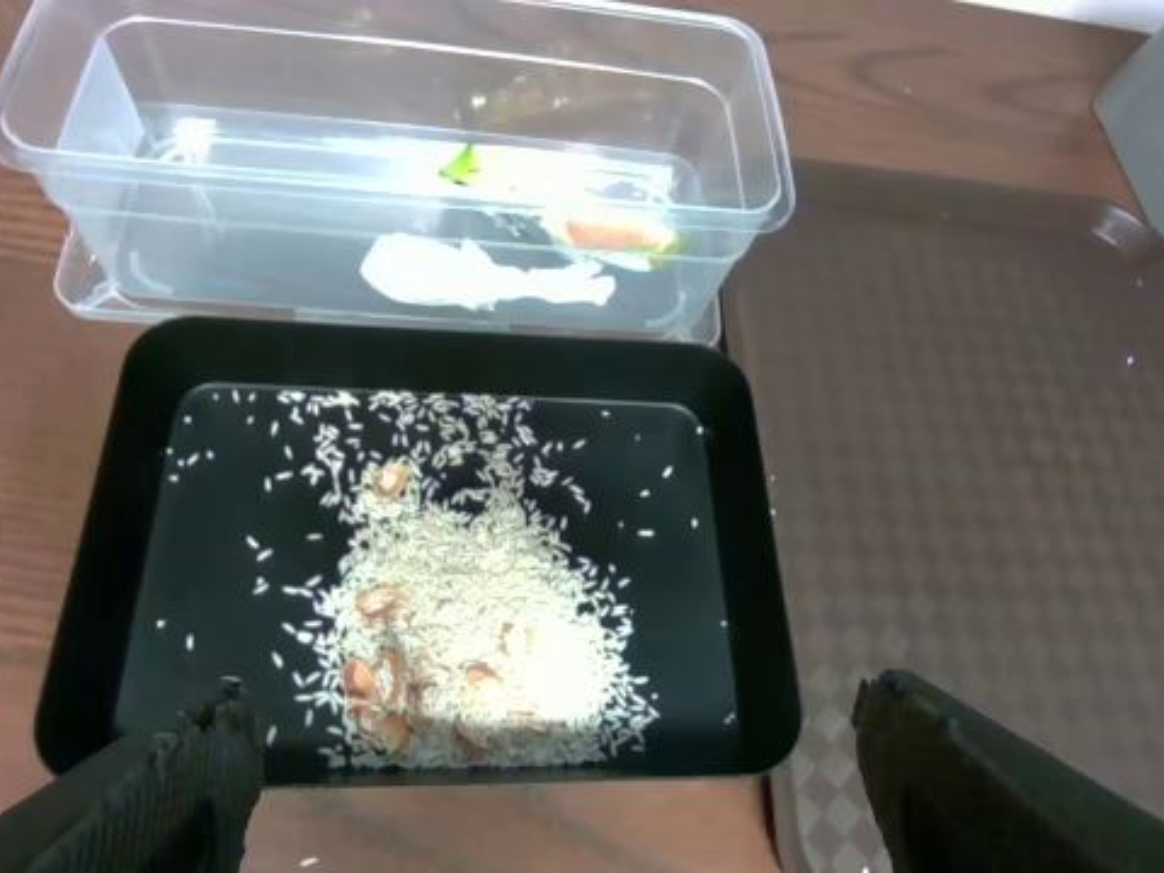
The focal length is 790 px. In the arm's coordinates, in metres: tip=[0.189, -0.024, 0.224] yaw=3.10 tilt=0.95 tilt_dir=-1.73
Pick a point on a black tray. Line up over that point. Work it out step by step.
Black tray: at (161, 568)
Where the gripper would land: (444, 810)
Error right in the image: about -0.123 m
Error up in the image: about 0.088 m
Image right, in the arm's axes = (cos(yaw), sin(yaw)) = (cos(3.10), sin(3.10)) = (-0.999, 0.042)
Image up, in the arm's axes = (-sin(yaw), cos(yaw)) = (-0.042, -0.999)
Move = error right * image right + error up * image up = -0.123 * (-0.999, 0.042) + 0.088 * (-0.042, -0.999) = (0.119, -0.093) m
New position = tip + move = (0.189, -0.024) + (0.119, -0.093) = (0.308, -0.117) m
Distance to move = sqrt(0.119^2 + (-0.093)^2) = 0.151 m
Lined up before the move (within 0.02 m)? 0.151 >= 0.02, so no
